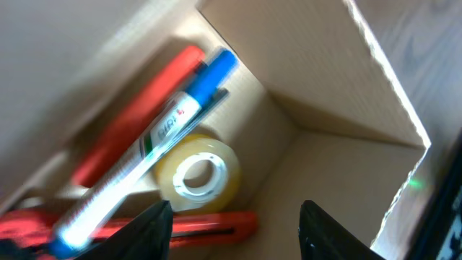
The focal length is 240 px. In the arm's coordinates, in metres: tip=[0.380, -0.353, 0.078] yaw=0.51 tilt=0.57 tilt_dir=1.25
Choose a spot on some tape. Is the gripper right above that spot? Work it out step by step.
Tape: at (198, 170)
Where the gripper would land: (188, 173)
Offset right in the picture ≈ 0.007 m
Offset up in the picture ≈ 0.001 m
Picture right, in the arm's axes = (cos(yaw), sin(yaw)) = (cos(0.51), sin(0.51)) = (0.873, 0.488)
Picture up, in the arm's axes = (-sin(yaw), cos(yaw)) = (-0.488, 0.873)
Move = offset right × picture right + offset up × picture up = 0.007 × (0.873, 0.488) + 0.001 × (-0.488, 0.873) = (0.006, 0.004) m
Goal = tip + move = (0.380, -0.353) + (0.006, 0.004) = (0.386, -0.349) m
Distance to move = √(0.006² + 0.004²) = 0.007 m
Lined up (within 0.02 m)? 0.007 < 0.02, so yes
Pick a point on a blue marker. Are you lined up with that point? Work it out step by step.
Blue marker: at (90, 213)
Where the gripper would land: (188, 173)
Offset right in the picture ≈ -0.055 m
Offset up in the picture ≈ -0.010 m
Picture right, in the arm's axes = (cos(yaw), sin(yaw)) = (cos(0.51), sin(0.51)) = (0.873, 0.488)
Picture up, in the arm's axes = (-sin(yaw), cos(yaw)) = (-0.488, 0.873)
Move = offset right × picture right + offset up × picture up = -0.055 × (0.873, 0.488) + (-0.010) × (-0.488, 0.873) = (-0.043, -0.036) m
Goal = tip + move = (0.380, -0.353) + (-0.043, -0.036) = (0.337, -0.389) m
Distance to move = √((-0.043)² + (-0.036)²) = 0.056 m
Lined up (within 0.02 m)? 0.056 ≥ 0.02, so no
